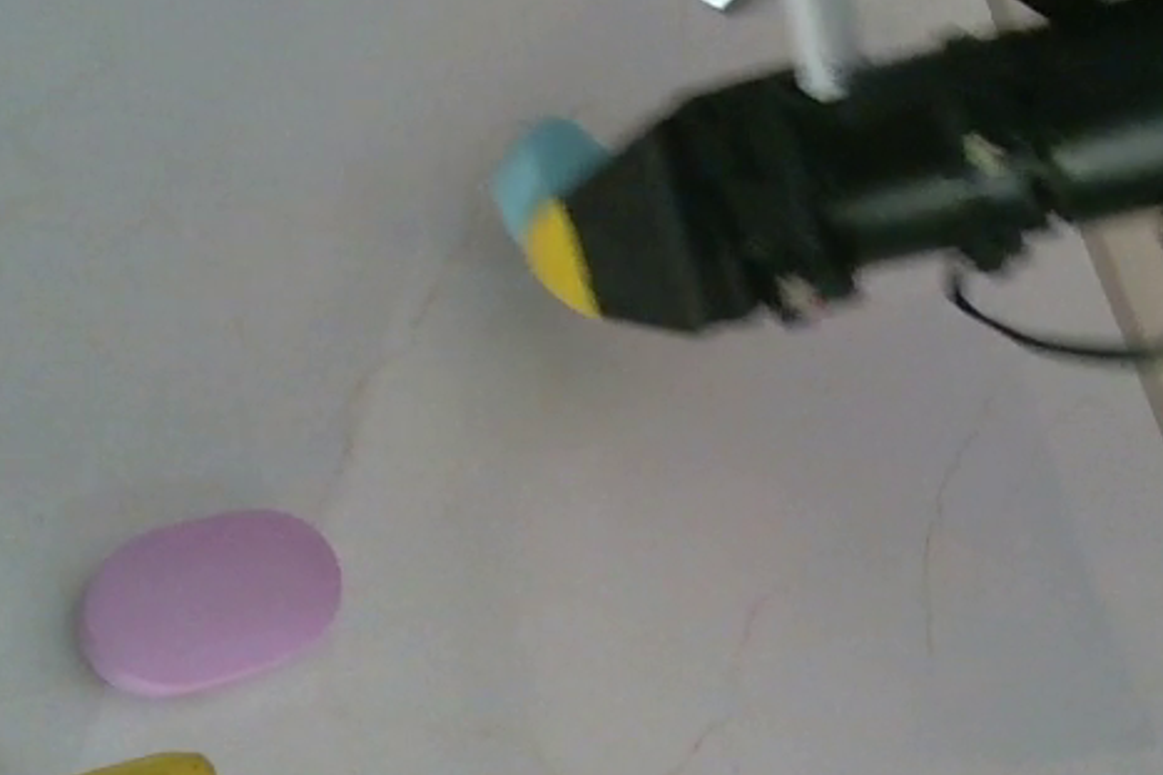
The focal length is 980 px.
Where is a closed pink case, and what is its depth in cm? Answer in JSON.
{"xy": [212, 599], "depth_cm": 23.6}
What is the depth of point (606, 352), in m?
0.377
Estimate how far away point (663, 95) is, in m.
0.449
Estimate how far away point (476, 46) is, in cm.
38.6
